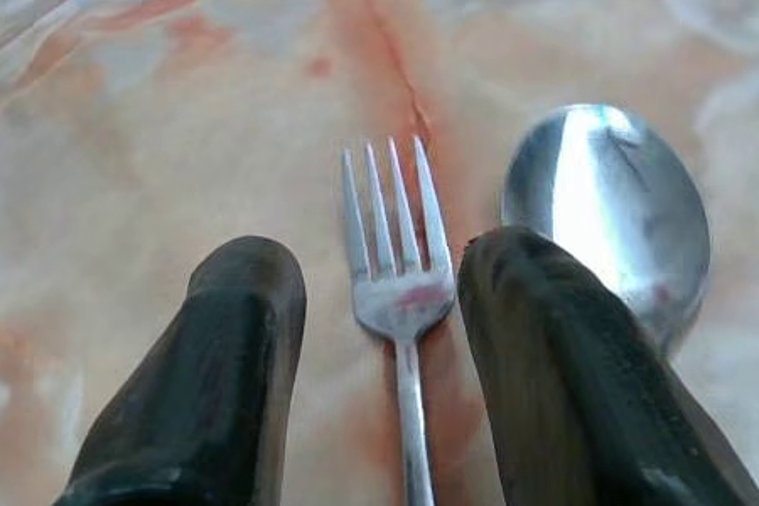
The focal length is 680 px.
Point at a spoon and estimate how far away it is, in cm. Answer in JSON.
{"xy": [599, 184], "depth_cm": 13.2}
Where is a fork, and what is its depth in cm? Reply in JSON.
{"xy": [403, 302], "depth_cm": 14.2}
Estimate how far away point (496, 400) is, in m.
0.105
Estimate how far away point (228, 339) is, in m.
0.072
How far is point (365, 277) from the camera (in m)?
0.151
